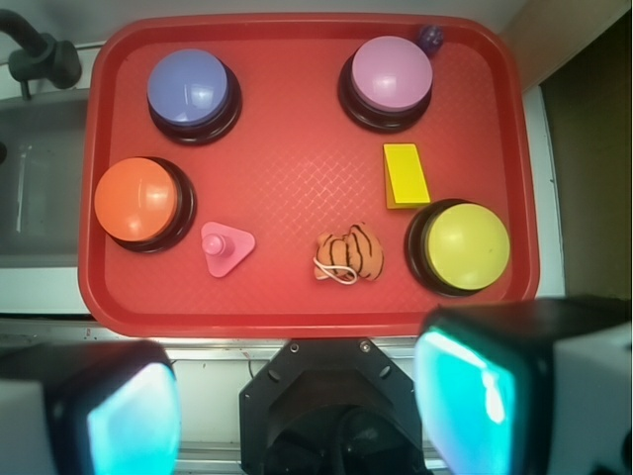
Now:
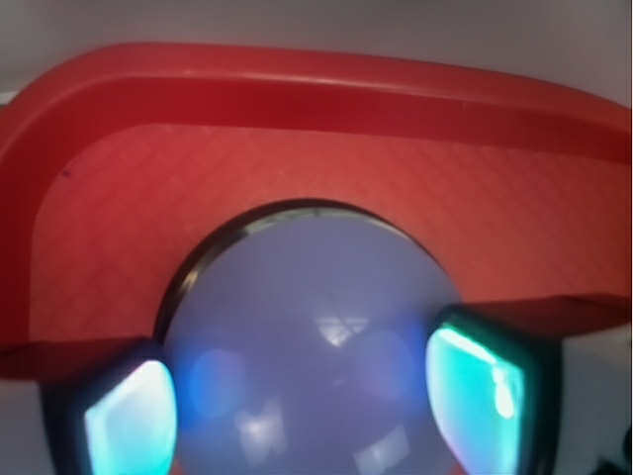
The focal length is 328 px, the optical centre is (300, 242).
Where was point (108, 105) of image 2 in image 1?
[136, 39]
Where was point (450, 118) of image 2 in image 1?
[241, 30]
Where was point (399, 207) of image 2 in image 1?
[227, 61]
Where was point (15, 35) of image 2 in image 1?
[109, 20]
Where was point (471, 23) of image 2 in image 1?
out of view
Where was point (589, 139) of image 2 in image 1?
[303, 30]
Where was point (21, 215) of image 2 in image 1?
[110, 71]
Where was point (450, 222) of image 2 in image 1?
[246, 65]
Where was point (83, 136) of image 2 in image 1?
[129, 49]
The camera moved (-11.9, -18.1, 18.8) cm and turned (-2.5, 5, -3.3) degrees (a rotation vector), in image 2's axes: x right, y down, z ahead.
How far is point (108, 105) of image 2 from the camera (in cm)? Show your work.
Same point in image 1: (136, 39)
Lens distortion: too large to triangulate
Estimated depth ≈ 8.9 cm
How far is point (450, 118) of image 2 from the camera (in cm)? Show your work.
Same point in image 1: (241, 30)
Lens distortion: too large to triangulate
Estimated depth ≈ 10.2 cm
